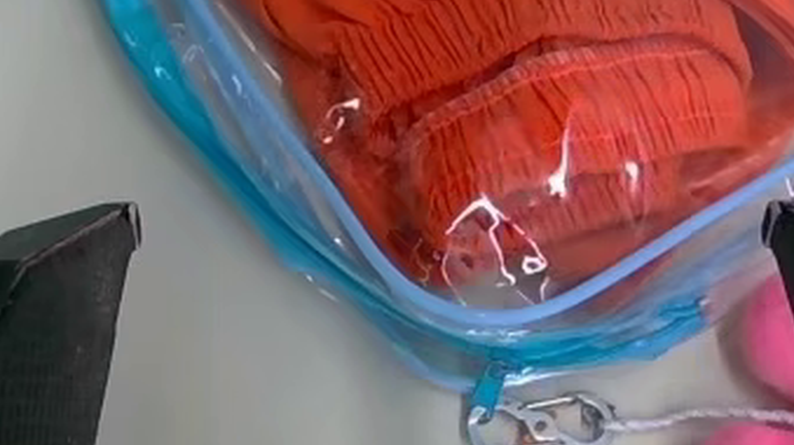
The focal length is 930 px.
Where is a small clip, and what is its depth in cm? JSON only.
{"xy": [570, 425], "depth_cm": 21.5}
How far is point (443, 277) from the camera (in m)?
0.219
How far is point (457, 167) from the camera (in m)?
0.218
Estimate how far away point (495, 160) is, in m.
0.217
